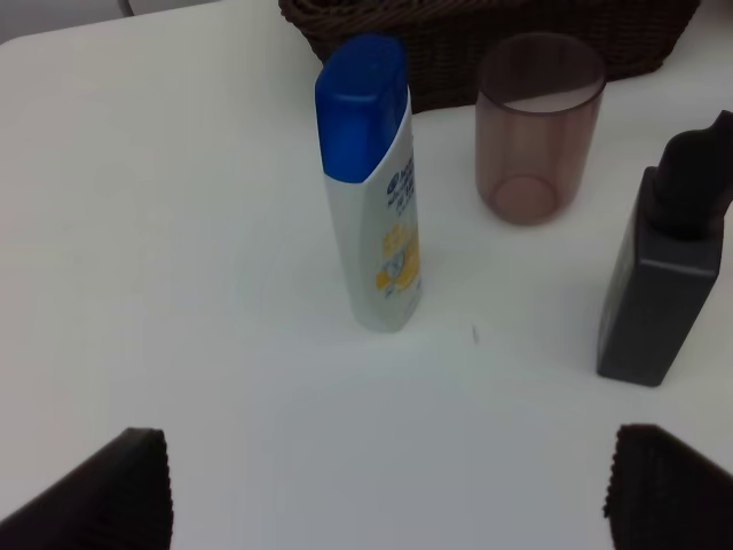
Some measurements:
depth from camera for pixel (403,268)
approximately 0.384 m
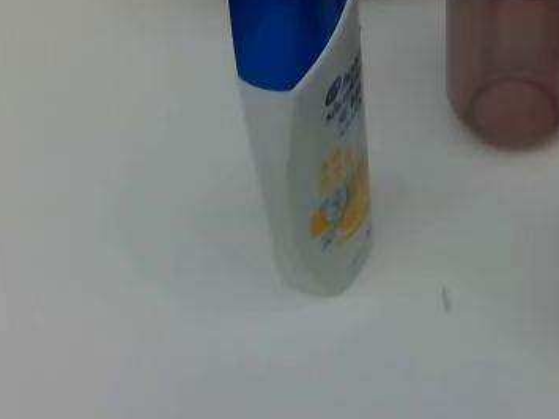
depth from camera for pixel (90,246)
approximately 0.449 m
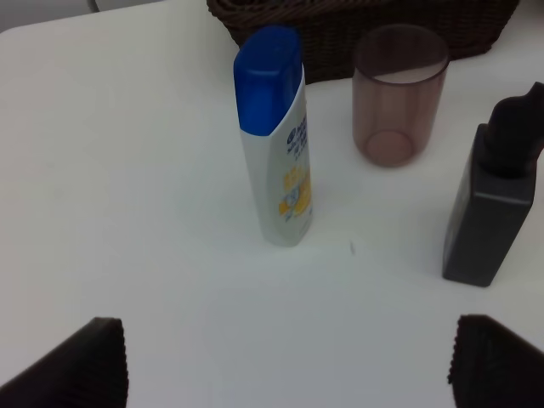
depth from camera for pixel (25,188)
approximately 0.478 m
